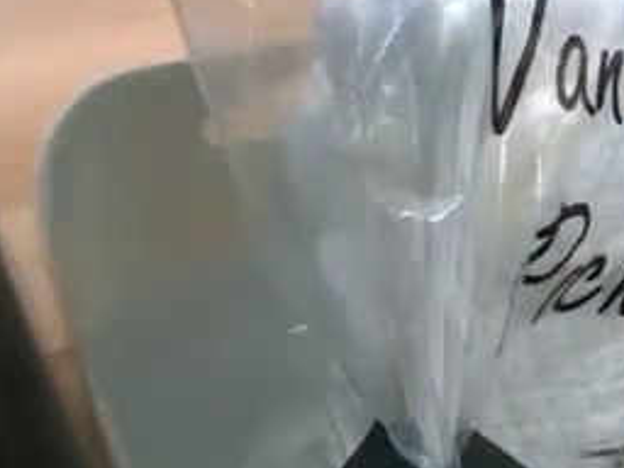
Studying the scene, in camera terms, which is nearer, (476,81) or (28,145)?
(476,81)

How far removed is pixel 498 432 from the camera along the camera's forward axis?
4.22 inches

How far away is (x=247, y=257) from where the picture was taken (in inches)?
8.55

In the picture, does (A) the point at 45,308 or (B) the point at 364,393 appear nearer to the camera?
(B) the point at 364,393

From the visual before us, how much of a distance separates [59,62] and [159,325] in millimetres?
82

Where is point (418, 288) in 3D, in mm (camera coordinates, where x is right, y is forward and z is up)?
(13, 95, -7)

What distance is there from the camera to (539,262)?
0.103 metres

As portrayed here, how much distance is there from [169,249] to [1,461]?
0.065m

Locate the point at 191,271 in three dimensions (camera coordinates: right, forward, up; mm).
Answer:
(-32, 210, -10)

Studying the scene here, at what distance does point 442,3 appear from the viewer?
0.094m

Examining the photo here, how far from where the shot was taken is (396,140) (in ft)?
0.321

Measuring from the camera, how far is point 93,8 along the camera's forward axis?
240 millimetres

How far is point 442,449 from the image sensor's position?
91mm

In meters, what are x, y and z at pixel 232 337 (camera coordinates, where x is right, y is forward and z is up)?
(-0.021, 0.207, -0.027)

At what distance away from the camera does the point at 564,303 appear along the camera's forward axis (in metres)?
0.106

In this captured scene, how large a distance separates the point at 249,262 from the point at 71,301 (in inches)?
1.88

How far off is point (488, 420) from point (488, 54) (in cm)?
4.8

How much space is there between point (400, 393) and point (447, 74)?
3.9cm

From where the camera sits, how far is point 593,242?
0.106 meters

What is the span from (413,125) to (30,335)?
130 millimetres
